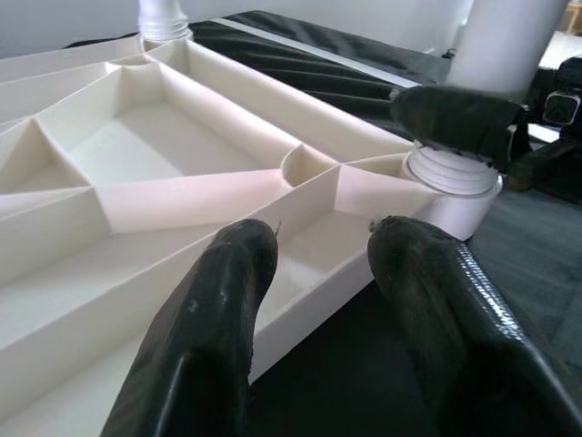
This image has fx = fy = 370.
Query: Is the distance from the camera to the spot at (456,178) greater than the distance to the spot at (67,344)? True or false?
Result: True.
Query: Tell me the distance from the viewpoint to the spot at (123,330). Roughly is fine.
Result: Roughly 150mm.
Query: whether the spot at (471,99) is farther from the viewer than the threaded socket collar at (449,173)
True or false?
Result: False.
Query: Between the spot at (102,157) and the spot at (183,108), how much farther out is the latter? Roughly is fine.
Result: That's about 48mm.
